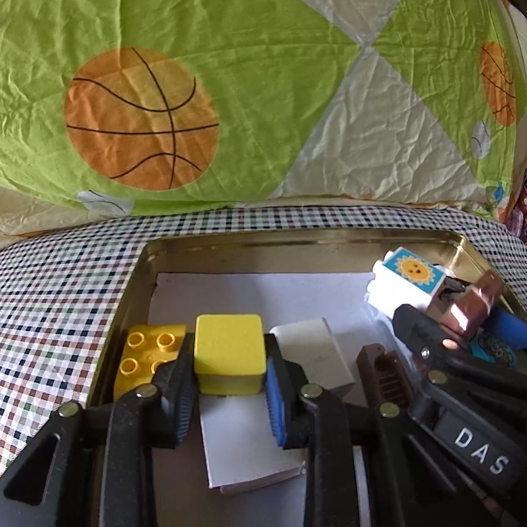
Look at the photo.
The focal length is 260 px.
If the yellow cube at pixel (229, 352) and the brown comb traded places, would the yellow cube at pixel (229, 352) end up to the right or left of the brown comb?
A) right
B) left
A
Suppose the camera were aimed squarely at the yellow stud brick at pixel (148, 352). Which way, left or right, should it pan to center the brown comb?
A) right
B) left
A
